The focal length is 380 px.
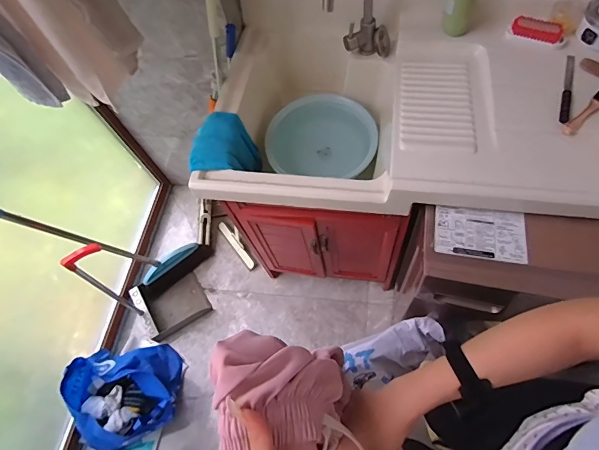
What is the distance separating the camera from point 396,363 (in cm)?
90.8

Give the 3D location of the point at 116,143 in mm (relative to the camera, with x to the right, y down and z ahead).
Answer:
(-792, -359, 1685)

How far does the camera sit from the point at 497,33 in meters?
0.909

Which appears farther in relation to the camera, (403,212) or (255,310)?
(255,310)

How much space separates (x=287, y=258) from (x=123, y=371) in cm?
72.4

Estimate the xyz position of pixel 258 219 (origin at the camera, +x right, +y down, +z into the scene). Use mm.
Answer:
(-117, -20, 1107)

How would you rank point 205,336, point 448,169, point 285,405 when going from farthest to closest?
point 205,336, point 448,169, point 285,405

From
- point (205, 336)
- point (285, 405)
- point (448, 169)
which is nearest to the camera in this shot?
point (285, 405)

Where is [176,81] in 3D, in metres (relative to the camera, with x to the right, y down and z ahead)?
(-0.403, -0.477, 1.252)

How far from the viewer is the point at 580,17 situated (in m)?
0.847

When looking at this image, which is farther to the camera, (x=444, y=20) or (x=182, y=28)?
(x=182, y=28)

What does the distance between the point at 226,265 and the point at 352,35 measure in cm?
114.2

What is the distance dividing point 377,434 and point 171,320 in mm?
1354

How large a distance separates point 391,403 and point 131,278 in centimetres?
136.1

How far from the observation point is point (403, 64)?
3.125 ft

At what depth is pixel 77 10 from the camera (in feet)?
2.532

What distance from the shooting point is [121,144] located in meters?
1.668

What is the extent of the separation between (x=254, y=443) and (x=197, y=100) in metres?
1.227

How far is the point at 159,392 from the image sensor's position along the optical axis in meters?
1.435

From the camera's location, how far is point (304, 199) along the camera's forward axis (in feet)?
2.899

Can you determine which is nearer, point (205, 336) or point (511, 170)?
point (511, 170)

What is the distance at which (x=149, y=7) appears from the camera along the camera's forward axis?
3.333 ft

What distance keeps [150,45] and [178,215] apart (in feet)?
3.085
